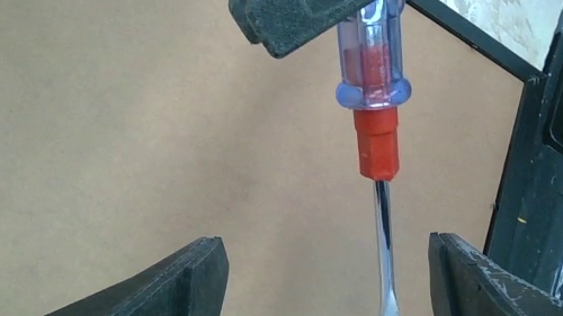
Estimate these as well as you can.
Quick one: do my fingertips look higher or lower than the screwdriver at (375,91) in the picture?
lower
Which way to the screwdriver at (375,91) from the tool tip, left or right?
right
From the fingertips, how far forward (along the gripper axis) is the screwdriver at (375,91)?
about 1.7 cm
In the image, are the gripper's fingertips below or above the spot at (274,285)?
above
